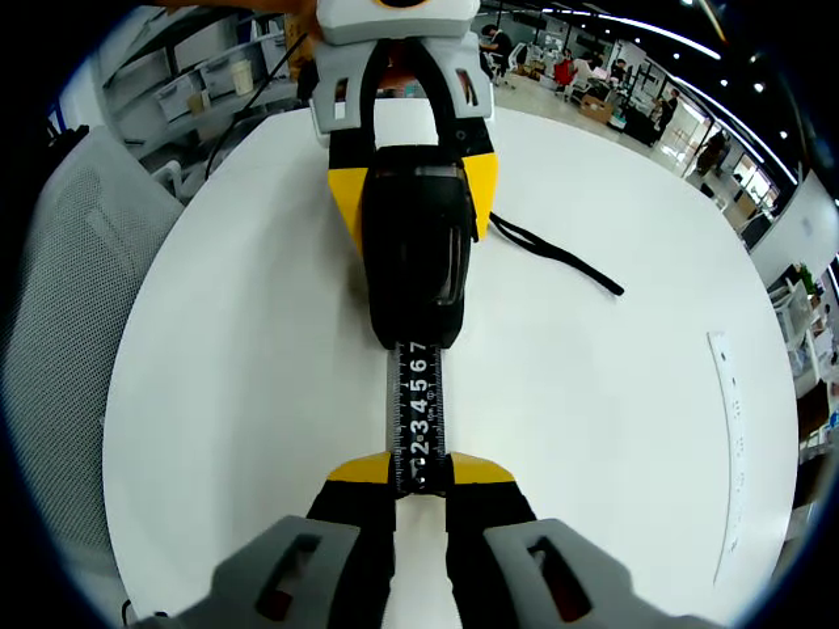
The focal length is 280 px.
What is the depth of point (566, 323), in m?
0.163
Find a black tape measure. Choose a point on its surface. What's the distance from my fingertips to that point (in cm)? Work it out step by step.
Where the fingertips would meet: pixel (432, 451), depth ≈ 12.5 cm
Black tape measure: pixel (417, 385), depth ≈ 12.7 cm
Ahead = object depth - fingertip depth = 12.7 - 12.5 = 0.2 cm
Right of the fingertips ≈ -0.7 cm
Down from the fingertips ≈ -3.3 cm
Total distance = sqrt(ahead^2 + right^2 + down^2) = sqrt(0.2^2 + (-0.7)^2 + (-3.3)^2) = 3.4 cm
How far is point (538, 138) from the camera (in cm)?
30.6
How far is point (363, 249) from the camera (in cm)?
11.1
